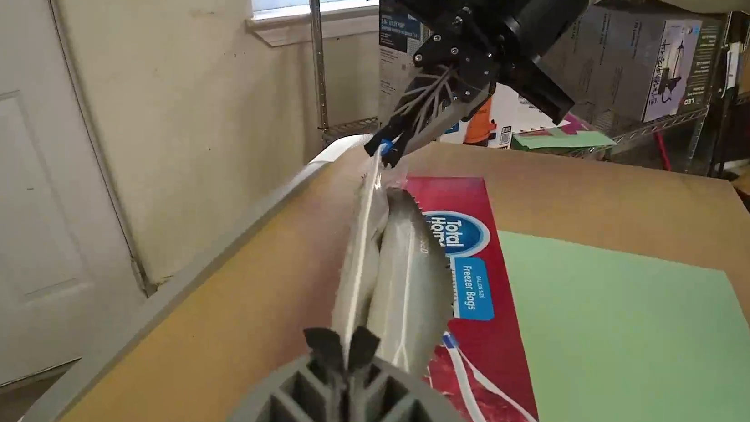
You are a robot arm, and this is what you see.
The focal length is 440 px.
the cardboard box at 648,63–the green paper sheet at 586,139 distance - 0.359 m
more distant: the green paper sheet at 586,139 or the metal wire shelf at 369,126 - the metal wire shelf
